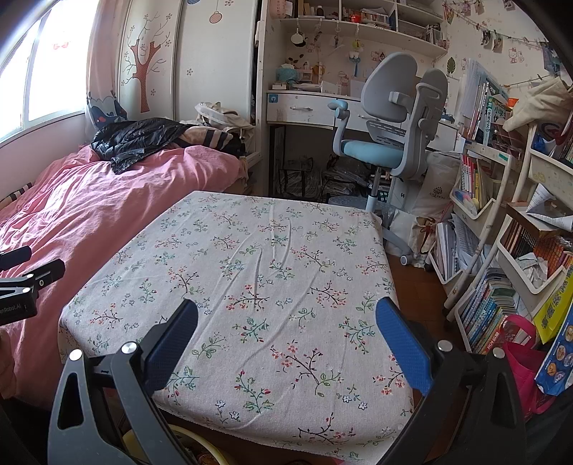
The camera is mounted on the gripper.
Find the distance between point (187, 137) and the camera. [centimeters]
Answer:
80.7
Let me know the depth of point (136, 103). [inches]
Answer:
45.3
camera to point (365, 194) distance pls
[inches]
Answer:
61.4
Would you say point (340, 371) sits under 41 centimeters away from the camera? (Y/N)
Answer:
Y
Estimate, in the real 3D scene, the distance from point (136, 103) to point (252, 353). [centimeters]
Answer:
186.7
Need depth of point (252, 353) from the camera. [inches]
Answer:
8.7
